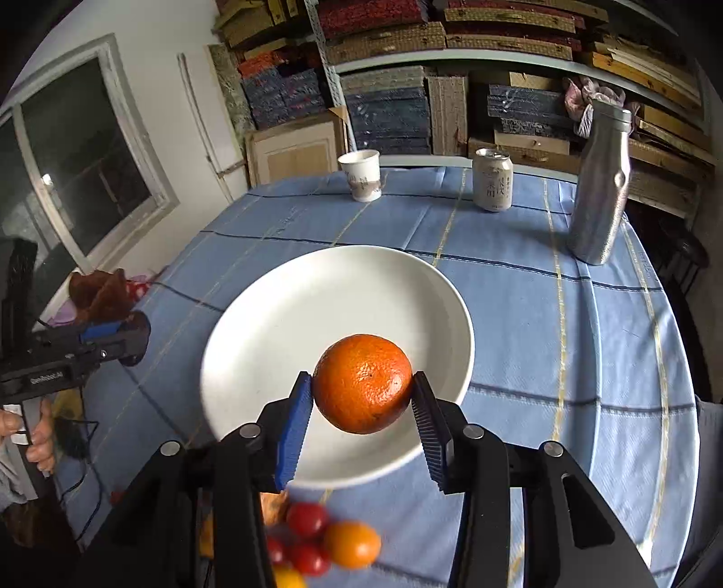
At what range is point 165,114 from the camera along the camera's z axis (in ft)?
2.835

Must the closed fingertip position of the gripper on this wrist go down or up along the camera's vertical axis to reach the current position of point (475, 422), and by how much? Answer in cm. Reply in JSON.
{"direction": "down", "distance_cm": 5.5}

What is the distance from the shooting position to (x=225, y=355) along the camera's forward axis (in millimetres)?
266

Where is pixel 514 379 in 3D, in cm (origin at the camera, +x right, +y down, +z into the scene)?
(13.2, 6.2, 21.3)

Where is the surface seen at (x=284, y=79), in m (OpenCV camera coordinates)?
(-0.429, -1.243, 1.084)

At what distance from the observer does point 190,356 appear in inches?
12.28

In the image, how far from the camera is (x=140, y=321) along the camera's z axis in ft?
0.569

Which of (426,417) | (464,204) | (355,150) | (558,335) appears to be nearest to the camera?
(426,417)

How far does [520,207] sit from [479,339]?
283 millimetres

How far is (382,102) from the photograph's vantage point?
1036 millimetres

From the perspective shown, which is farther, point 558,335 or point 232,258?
point 232,258

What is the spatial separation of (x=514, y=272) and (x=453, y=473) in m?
0.289

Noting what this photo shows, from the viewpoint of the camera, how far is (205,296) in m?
0.392

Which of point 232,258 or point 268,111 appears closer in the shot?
point 232,258

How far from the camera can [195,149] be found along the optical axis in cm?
111.0

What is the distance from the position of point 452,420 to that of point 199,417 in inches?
10.86

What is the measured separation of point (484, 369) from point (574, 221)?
0.245 metres

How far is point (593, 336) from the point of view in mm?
204

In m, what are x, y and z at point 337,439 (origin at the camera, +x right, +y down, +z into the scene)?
(-0.021, 0.105, 0.205)

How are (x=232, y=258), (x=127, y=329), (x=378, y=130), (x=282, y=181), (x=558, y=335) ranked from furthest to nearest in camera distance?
(x=378, y=130) → (x=282, y=181) → (x=232, y=258) → (x=558, y=335) → (x=127, y=329)

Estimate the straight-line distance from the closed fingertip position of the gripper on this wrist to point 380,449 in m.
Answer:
0.086

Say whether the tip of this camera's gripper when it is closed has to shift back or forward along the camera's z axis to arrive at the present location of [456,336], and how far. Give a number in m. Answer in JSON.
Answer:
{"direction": "forward", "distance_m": 0.098}

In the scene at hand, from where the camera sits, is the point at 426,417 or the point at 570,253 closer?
the point at 426,417

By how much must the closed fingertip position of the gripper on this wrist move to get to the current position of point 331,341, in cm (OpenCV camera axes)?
(-3.2, -0.4, 14.4)

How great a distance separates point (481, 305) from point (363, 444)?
0.183m

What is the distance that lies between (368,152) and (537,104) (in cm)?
94.3

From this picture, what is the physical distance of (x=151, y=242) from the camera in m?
1.046
